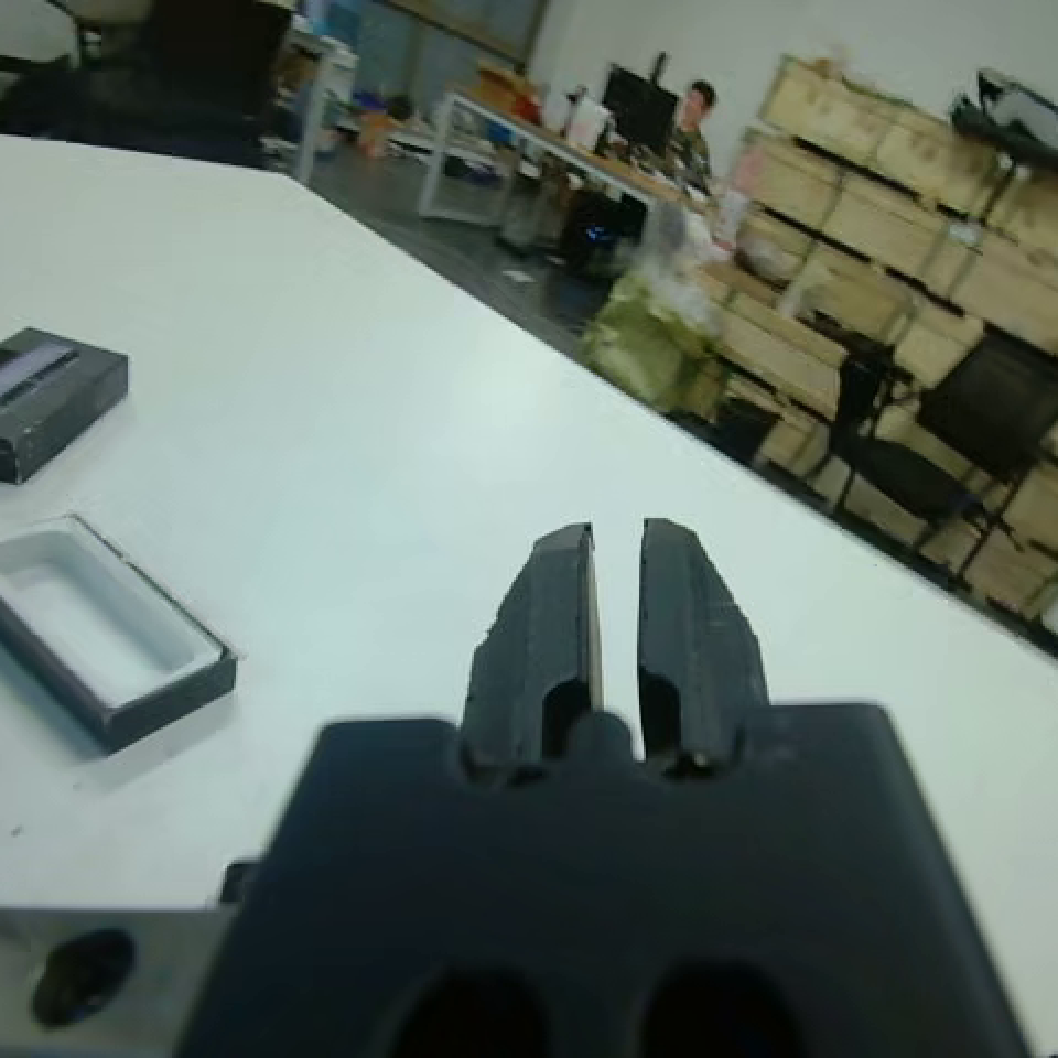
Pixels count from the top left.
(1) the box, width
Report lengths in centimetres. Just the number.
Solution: 5.3
